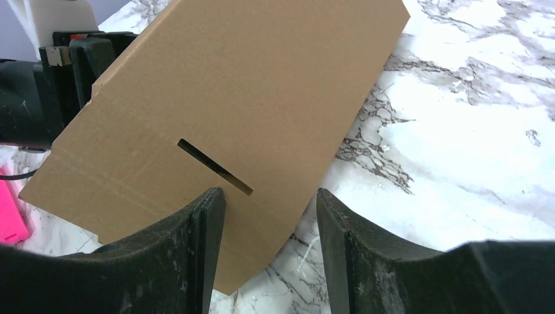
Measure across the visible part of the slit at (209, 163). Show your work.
True size ≈ 4.9 cm
Edges: (179, 141), (251, 193)
Size in the image = sqrt((251 - 179)^2 + (193 - 141)^2) = 89 px
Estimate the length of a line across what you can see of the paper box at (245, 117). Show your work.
True size ≈ 12.7 cm
Edges: (124, 52), (329, 163)
Size in the image = sqrt((329 - 124)^2 + (163 - 52)^2) = 233 px
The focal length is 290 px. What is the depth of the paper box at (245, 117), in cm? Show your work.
Depth = focal length * true size / size in the image = 290 * 12.7 / 233 = 15.8 cm
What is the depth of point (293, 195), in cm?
17.4
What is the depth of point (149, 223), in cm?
14.4
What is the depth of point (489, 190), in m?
0.171
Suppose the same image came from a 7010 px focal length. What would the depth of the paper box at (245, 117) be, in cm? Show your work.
Depth = focal length * true size / size in the image = 7010 * 12.7 / 233 = 382.1 cm
